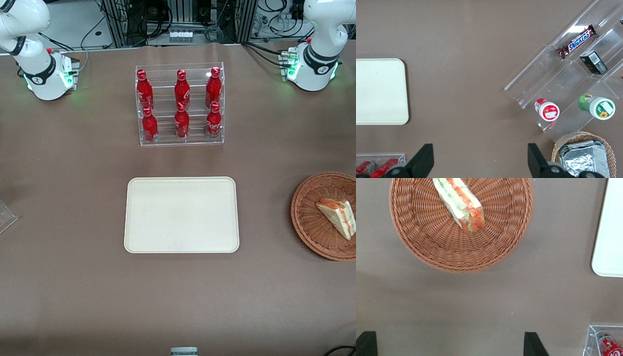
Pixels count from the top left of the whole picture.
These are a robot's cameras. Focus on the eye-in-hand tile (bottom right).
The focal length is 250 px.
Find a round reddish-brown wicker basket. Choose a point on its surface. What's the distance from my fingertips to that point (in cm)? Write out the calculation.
Where the fingertips would meet: pixel (452, 335), depth ≈ 16.3 cm
Round reddish-brown wicker basket: pixel (418, 240), depth ≈ 55.4 cm
Forward = object depth - fingertip depth = 55.4 - 16.3 = 39.1 cm
Right of the fingertips ≈ -10.5 cm
Down from the fingertips ≈ -8.6 cm
Total distance = √(forward² + right² + down²) = √(39.1² + (-10.5)² + (-8.6)²) = 41.4 cm
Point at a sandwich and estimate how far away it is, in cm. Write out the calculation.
Position in the image: (459, 198)
Edges: (447, 207), (470, 192)
Apparent size = √((470 - 447)² + (207 - 192)²) = 27 px
Physical size ≈ 5.1 cm
Distance = focal length · physical size / apparent size = 250 · 5.1 / 27 = 47.2 cm
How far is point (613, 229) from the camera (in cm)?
57.5
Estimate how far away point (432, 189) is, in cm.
54.9
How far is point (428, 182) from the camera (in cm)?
54.4
